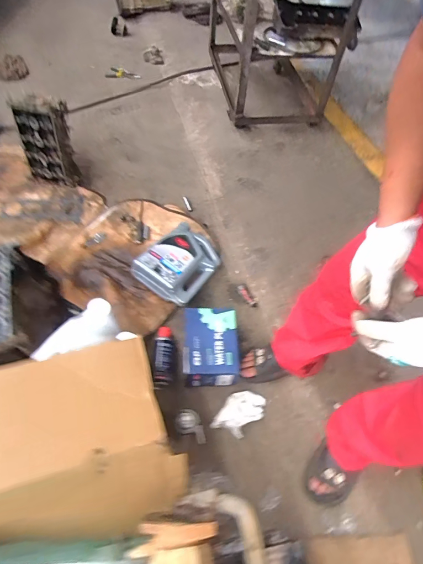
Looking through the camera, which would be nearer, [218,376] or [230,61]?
[218,376]

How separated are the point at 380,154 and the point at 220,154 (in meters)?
0.838

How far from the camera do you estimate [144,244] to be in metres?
1.341

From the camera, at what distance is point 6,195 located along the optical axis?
1479 millimetres

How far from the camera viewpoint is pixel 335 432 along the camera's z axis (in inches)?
34.56

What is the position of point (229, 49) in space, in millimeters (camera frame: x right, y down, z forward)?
(116, -1442, 2062)

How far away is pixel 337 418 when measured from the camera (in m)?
0.878

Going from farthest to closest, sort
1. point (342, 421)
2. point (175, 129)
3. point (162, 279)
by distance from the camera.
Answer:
point (175, 129) → point (162, 279) → point (342, 421)

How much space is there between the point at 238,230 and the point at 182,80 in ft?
3.877

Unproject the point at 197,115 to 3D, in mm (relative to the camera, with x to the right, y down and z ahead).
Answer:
(-75, -904, 1815)

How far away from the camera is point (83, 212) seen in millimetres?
1430

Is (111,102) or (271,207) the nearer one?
(271,207)

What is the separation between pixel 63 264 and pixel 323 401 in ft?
3.288

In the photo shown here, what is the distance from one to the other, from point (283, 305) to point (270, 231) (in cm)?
34.6

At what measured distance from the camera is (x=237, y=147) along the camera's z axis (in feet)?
5.489

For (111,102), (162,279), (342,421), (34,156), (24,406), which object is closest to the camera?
(24,406)

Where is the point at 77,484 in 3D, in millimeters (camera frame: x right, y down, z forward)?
(-268, 404, 710)

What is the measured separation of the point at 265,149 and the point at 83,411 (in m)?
1.436

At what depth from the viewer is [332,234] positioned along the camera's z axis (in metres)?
1.400

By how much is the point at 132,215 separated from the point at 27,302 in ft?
1.885

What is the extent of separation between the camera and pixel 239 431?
1004mm

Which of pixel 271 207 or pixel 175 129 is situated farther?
pixel 175 129

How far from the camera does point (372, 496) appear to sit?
0.941 metres
